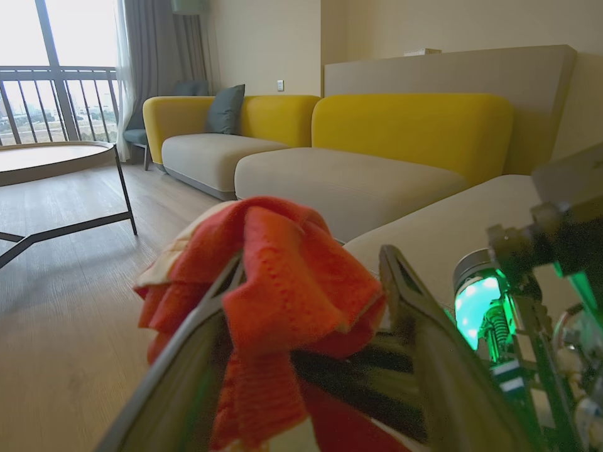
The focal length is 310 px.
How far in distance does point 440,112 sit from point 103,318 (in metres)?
1.47

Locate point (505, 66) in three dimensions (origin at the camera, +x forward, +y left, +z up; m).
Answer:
(1.245, -0.898, 0.706)

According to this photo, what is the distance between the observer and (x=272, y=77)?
2.46 meters

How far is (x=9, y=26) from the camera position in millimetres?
2396

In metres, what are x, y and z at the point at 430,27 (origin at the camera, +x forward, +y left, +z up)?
(1.689, -0.754, 1.172)

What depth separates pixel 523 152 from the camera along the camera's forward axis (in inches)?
50.45

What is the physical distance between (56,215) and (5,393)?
128.5 cm

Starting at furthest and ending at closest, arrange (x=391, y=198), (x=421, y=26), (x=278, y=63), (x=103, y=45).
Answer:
(x=103, y=45), (x=278, y=63), (x=421, y=26), (x=391, y=198)

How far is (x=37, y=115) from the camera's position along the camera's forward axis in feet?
8.86

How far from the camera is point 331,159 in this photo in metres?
1.45

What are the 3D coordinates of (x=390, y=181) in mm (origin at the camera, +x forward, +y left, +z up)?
(1093, -322, 165)

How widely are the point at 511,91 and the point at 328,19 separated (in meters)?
1.33

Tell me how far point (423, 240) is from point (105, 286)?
3.670ft

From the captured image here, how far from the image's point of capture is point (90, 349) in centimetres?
87.9

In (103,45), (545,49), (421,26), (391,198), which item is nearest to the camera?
(391,198)

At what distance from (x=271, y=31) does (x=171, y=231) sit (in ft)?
5.85

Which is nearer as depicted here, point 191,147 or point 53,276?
point 53,276

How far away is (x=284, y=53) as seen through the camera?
2300 millimetres

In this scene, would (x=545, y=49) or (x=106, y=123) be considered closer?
(x=545, y=49)

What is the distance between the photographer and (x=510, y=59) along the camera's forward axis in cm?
122.4

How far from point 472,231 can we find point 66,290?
1328 millimetres

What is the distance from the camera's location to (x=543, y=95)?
1170mm
